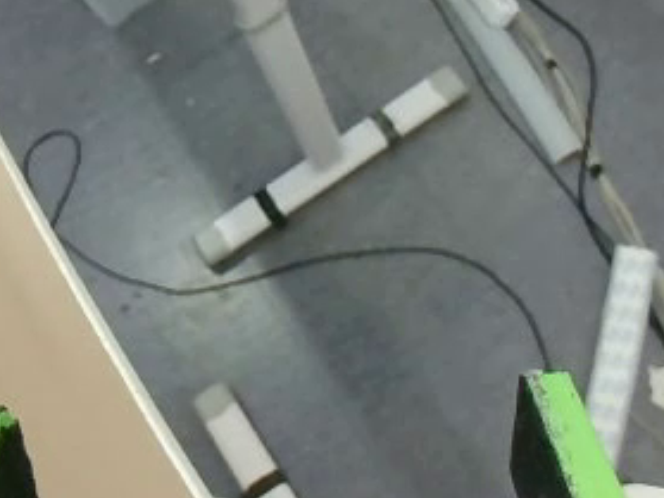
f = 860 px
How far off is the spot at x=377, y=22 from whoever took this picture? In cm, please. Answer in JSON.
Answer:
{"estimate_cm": 149}
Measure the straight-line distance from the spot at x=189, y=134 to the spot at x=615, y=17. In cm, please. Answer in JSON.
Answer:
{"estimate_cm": 77}
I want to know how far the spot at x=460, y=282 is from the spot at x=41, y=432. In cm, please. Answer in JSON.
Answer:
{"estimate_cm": 98}
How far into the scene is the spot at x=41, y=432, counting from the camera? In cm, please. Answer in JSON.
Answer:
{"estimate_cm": 38}
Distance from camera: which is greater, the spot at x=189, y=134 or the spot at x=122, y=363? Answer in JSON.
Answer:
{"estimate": "spot at x=189, y=134"}
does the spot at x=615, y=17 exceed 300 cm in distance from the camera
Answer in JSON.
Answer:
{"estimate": false}
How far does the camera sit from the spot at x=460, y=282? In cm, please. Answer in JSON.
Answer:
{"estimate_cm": 130}
